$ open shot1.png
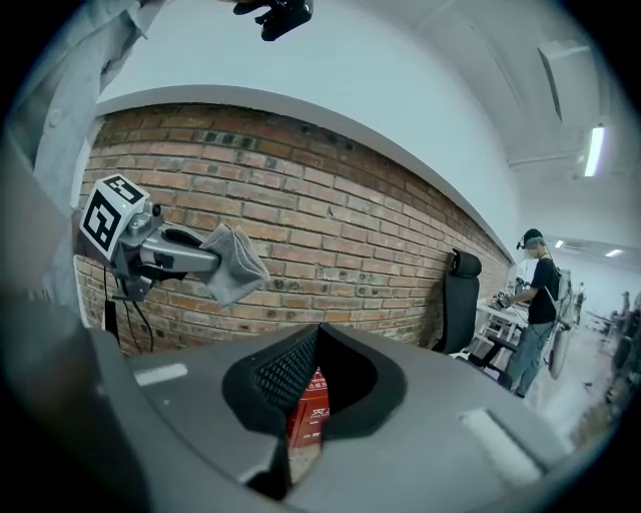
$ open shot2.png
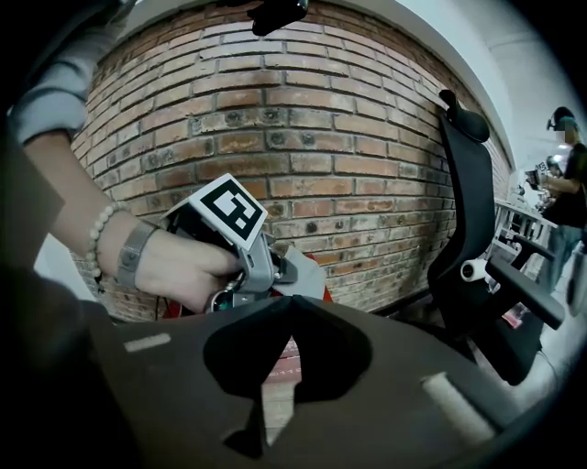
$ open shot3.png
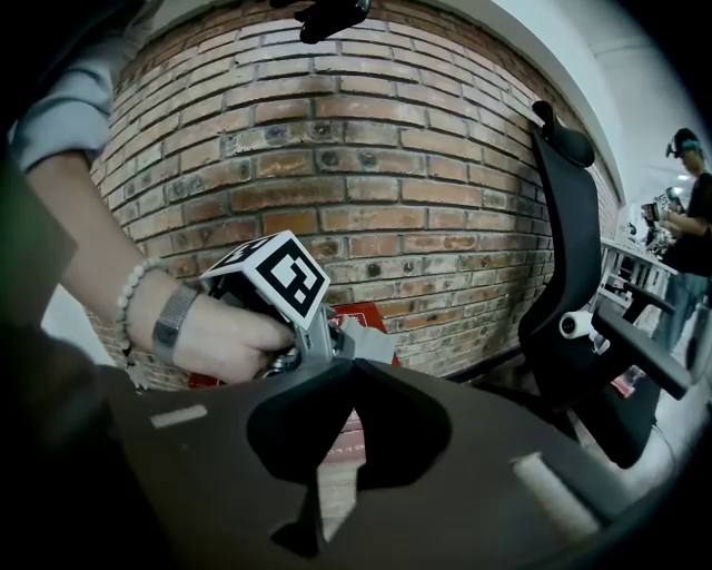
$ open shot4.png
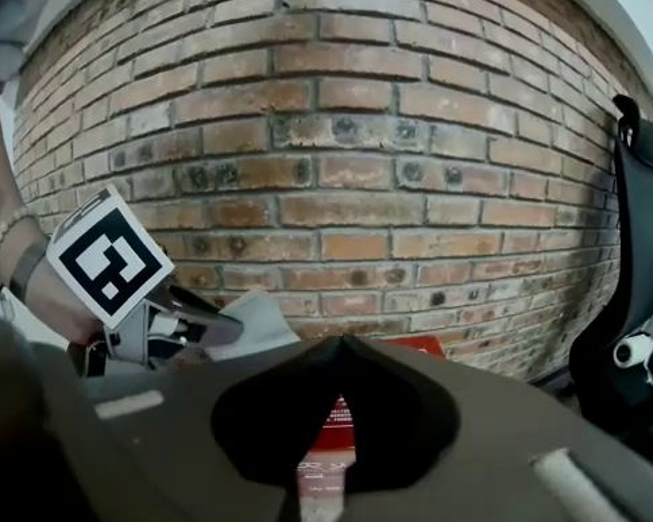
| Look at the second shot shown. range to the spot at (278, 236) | 39.7 cm |
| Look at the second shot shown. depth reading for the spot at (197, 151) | 27.9 cm |
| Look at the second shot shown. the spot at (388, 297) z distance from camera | 63.0 cm |
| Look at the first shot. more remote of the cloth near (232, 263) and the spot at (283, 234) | the spot at (283, 234) |
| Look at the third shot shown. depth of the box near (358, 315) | 35.2 cm |
